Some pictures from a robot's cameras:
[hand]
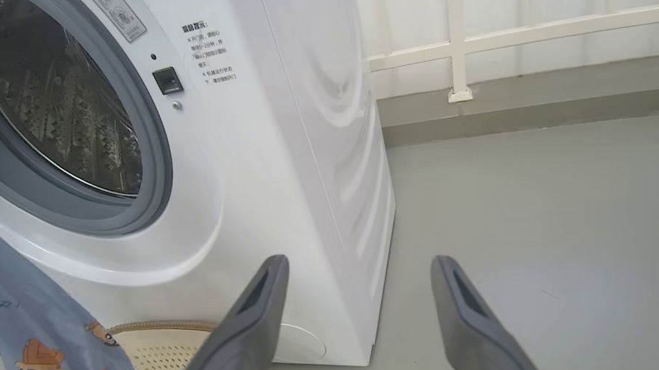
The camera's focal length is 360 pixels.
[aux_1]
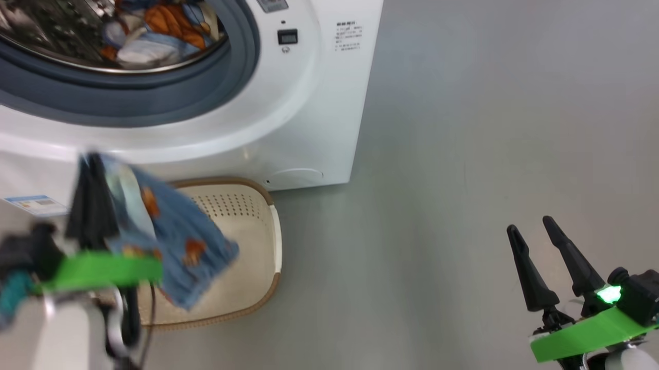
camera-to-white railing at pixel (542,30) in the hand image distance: 35.6 inches
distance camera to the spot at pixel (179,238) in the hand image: 16.5 inches
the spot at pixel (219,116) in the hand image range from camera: 11.9 inches
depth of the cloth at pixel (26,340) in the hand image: 11.9 inches
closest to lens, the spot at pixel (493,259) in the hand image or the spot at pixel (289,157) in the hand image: the spot at pixel (289,157) in the hand image
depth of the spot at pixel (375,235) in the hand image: 22.7 inches
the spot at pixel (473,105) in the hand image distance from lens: 38.7 inches
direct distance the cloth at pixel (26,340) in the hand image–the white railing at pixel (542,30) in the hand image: 44.8 inches
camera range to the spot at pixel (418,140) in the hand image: 39.7 inches
